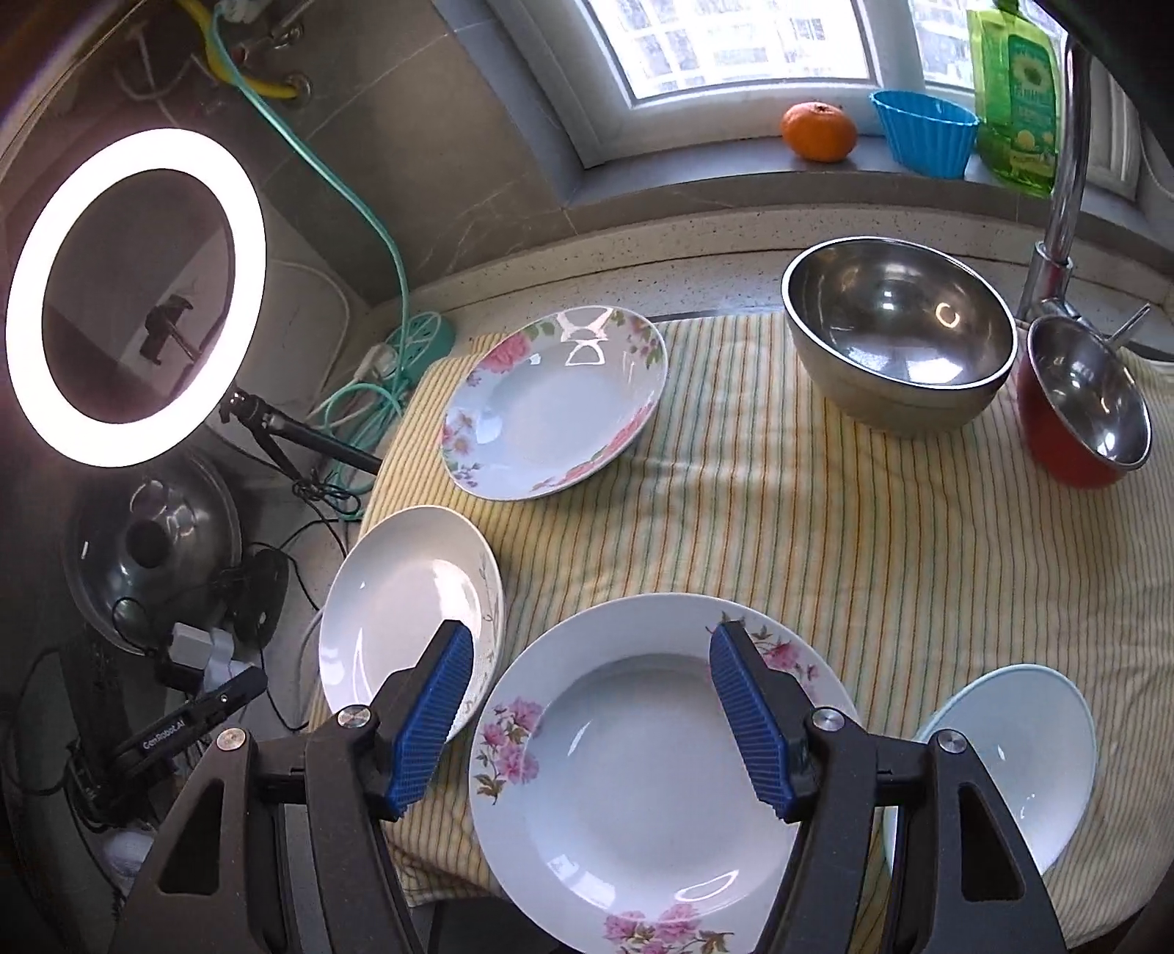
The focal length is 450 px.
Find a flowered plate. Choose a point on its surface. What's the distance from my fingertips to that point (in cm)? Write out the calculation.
Where the fingertips would meet: pixel (594, 633), depth ≈ 12.9 cm
Flowered plate: pixel (572, 385), depth ≈ 34.3 cm
Forward = object depth - fingertip depth = 34.3 - 12.9 = 21.4 cm
Right of the fingertips ≈ -1.5 cm
Down from the fingertips ≈ -13.2 cm
Distance = sqrt(forward^2 + right^2 + down^2) = sqrt(21.4^2 + (-1.5)^2 + (-13.2)^2) = 25.2 cm
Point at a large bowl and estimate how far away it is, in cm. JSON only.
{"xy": [899, 332], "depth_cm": 22.2}
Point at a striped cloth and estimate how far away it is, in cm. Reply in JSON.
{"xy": [927, 564], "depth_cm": 19.1}
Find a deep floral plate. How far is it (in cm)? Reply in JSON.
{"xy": [621, 823], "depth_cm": 19.7}
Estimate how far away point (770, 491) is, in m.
0.24
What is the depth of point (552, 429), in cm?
33.0
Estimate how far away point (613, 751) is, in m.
0.21
